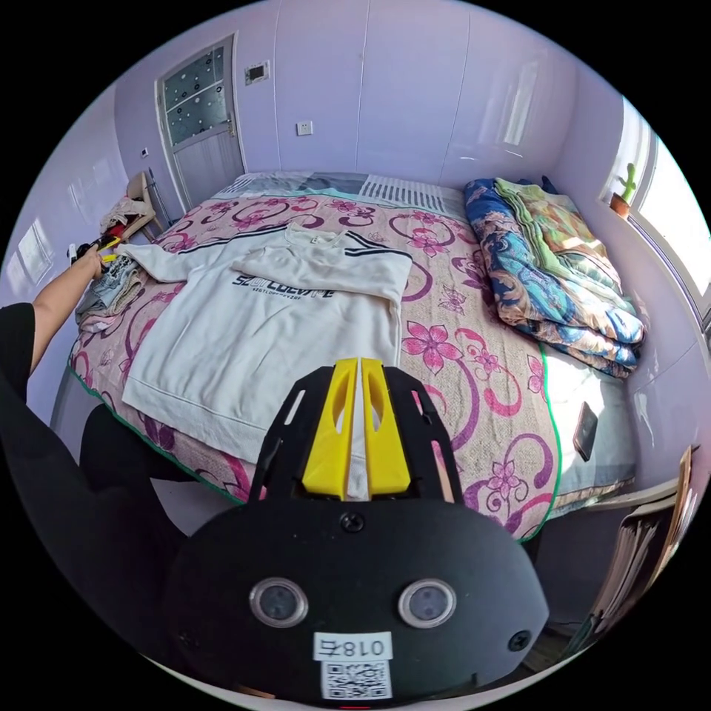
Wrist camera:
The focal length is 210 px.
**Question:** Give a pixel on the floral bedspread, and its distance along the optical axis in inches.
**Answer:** [474, 371], 14 inches

